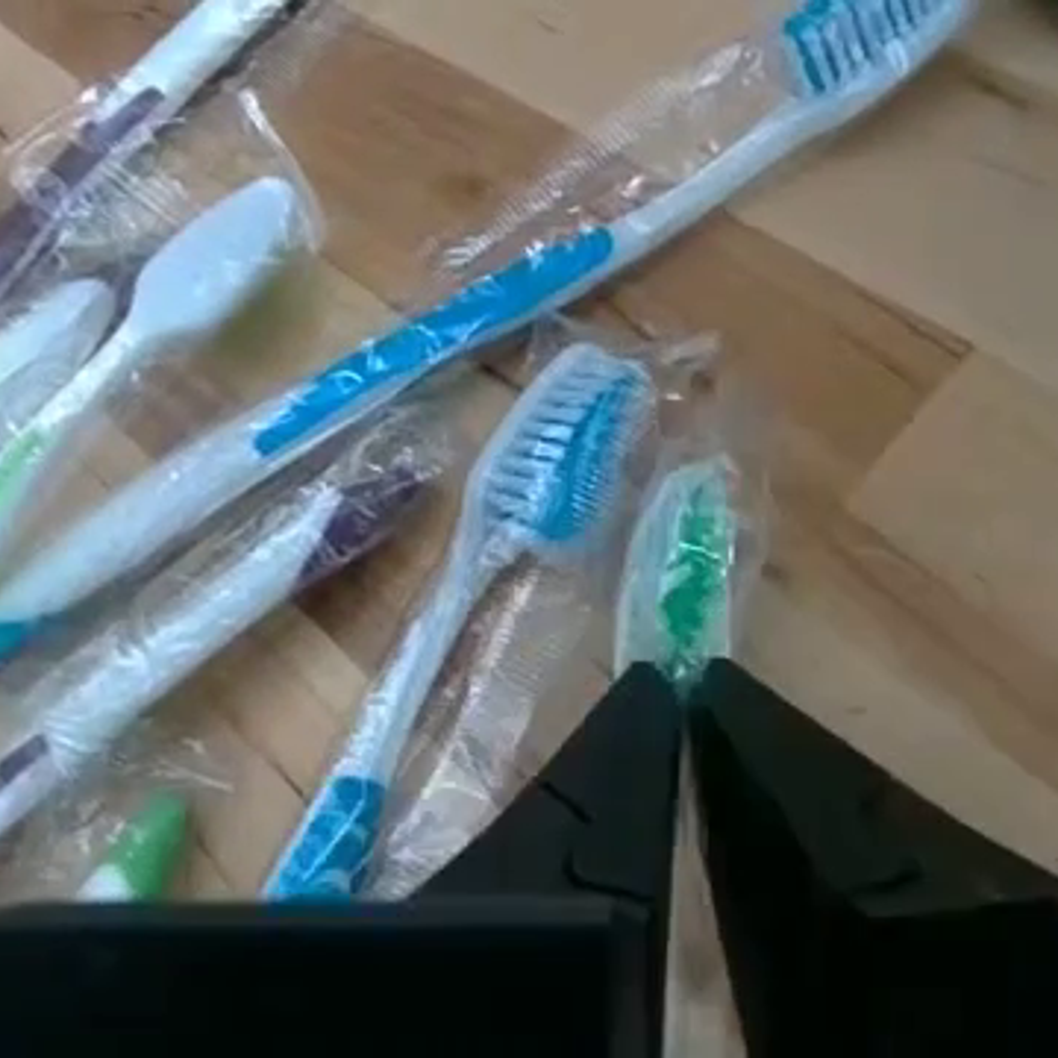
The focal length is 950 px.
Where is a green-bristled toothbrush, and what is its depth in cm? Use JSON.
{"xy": [680, 571], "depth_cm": 11.8}
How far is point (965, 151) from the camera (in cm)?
14.0
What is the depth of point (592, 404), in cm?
12.7
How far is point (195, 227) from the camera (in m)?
0.152
